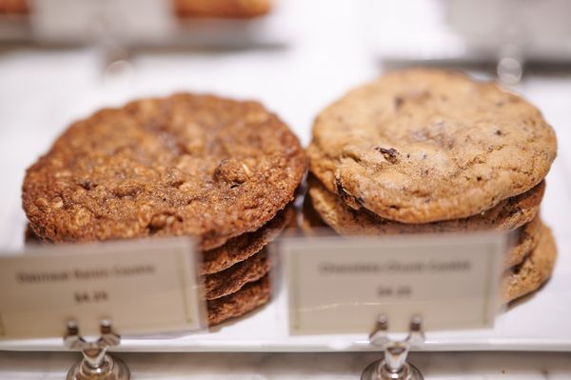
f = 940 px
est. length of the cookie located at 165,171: 11.8 cm
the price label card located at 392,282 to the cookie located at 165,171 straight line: 11.4 cm
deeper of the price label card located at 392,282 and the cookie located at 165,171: The cookie
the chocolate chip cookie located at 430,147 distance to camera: 38.5 cm
